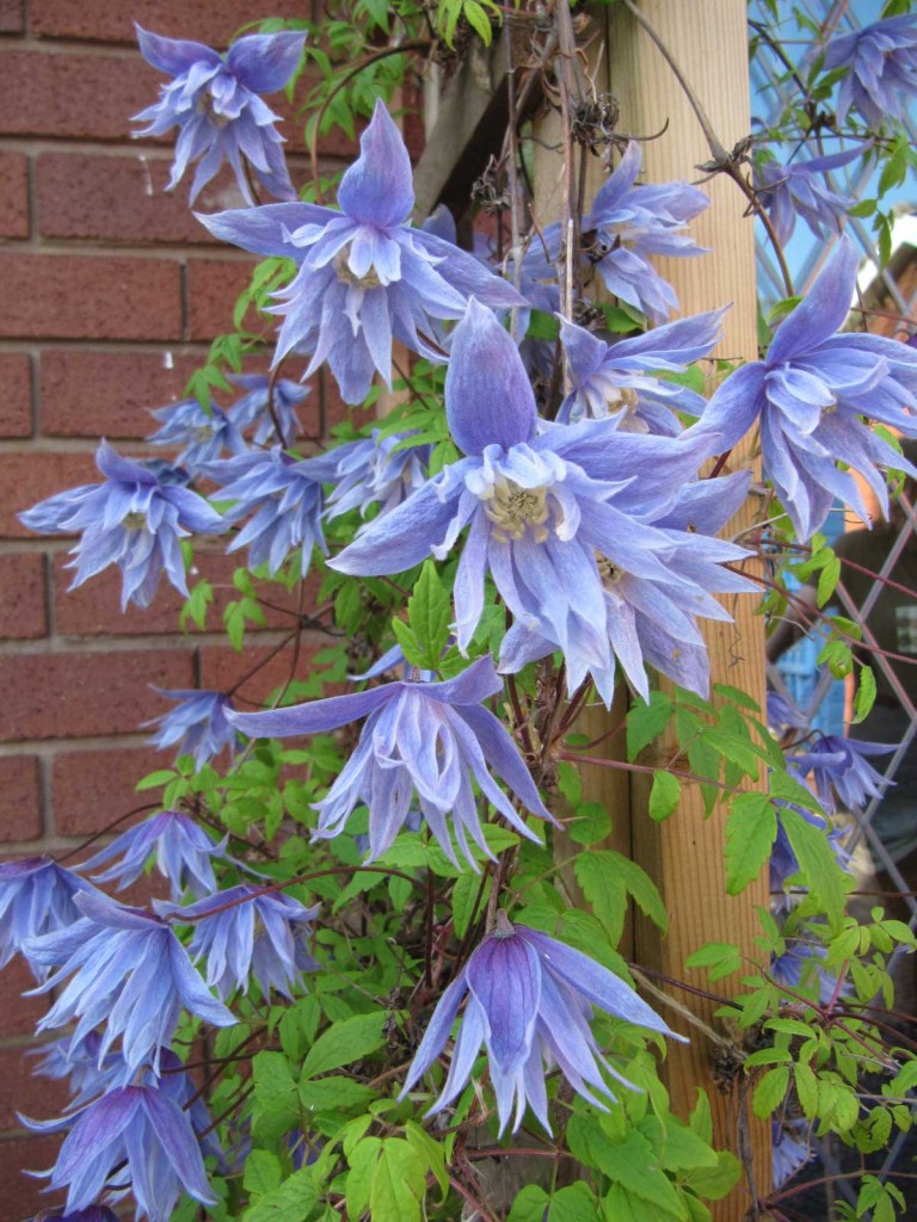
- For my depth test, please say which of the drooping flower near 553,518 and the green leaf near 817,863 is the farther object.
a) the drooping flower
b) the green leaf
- b
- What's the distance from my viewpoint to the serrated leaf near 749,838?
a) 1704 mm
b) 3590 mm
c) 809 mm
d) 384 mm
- d
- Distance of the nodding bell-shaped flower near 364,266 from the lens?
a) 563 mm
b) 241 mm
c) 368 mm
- c
